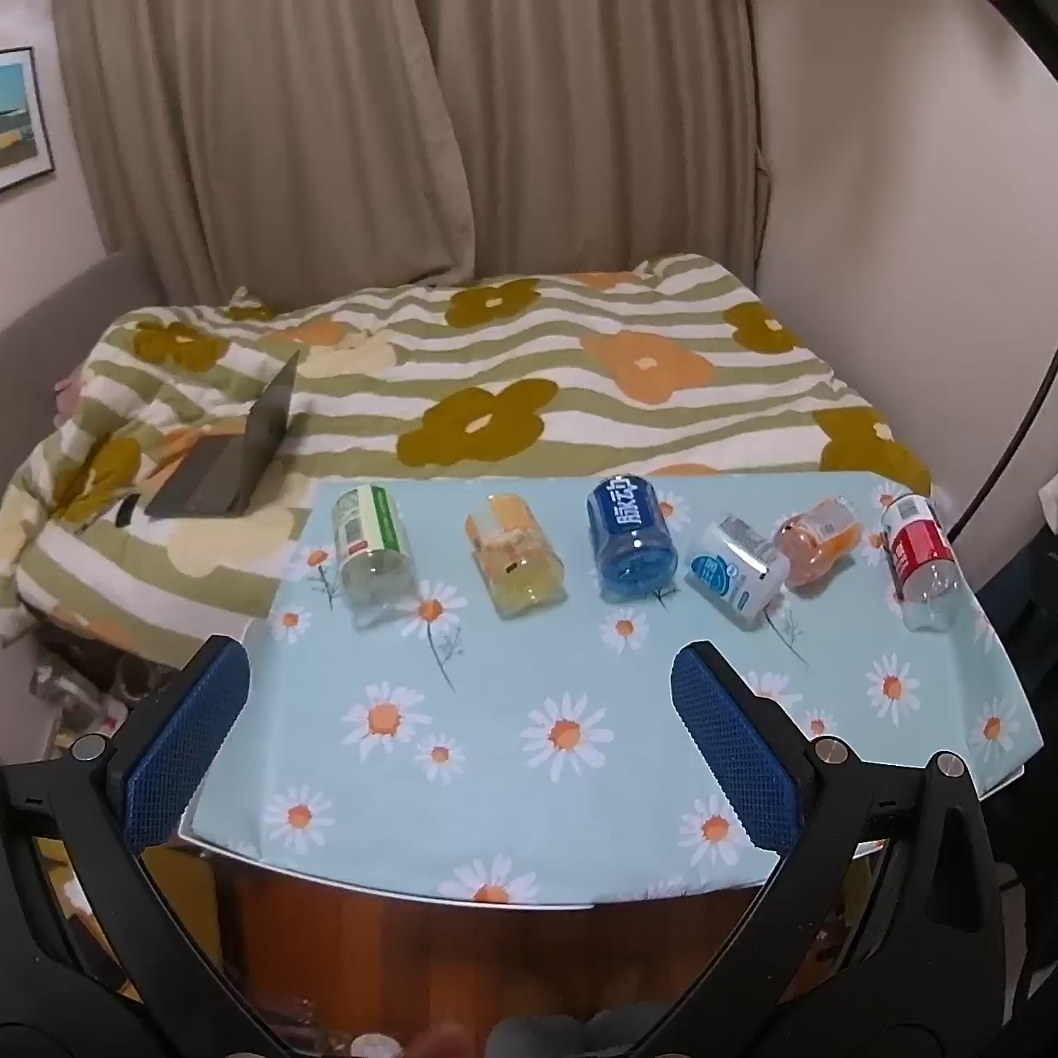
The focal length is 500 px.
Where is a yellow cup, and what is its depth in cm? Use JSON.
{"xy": [516, 556], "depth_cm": 37.5}
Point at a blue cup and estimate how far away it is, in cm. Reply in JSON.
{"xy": [631, 527], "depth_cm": 37.5}
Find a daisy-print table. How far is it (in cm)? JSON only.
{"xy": [508, 782], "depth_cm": 30.1}
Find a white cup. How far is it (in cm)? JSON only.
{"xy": [736, 572], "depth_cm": 34.4}
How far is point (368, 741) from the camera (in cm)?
33.3
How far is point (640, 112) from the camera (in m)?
1.148
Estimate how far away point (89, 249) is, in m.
1.214
